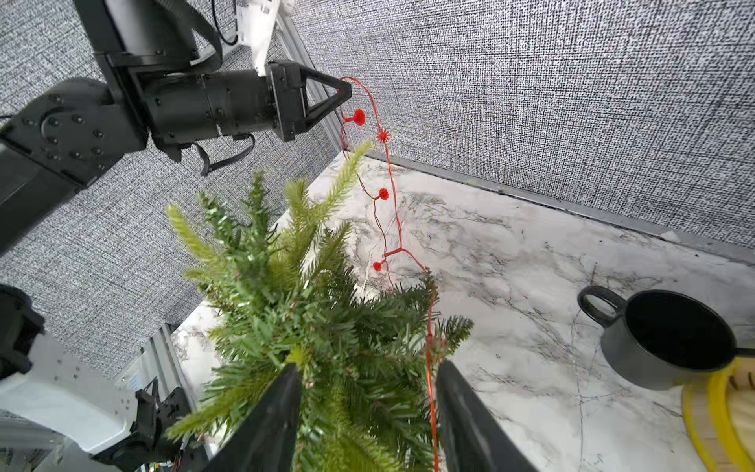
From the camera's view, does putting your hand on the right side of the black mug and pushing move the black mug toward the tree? yes
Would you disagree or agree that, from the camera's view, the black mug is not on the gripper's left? agree
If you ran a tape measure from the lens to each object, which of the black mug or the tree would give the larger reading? the black mug
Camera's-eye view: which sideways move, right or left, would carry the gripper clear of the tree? right
